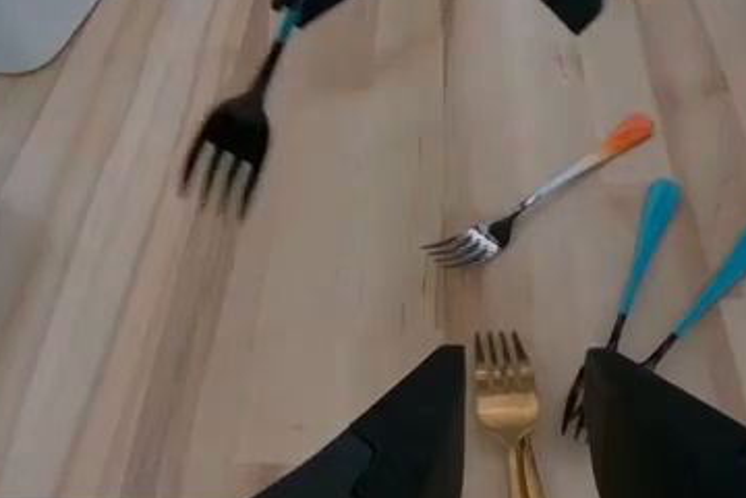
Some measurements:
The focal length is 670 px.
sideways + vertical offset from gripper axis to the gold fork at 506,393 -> 0.4 centimeters to the right / 9.6 centimeters down
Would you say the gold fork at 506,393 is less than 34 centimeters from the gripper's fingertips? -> yes
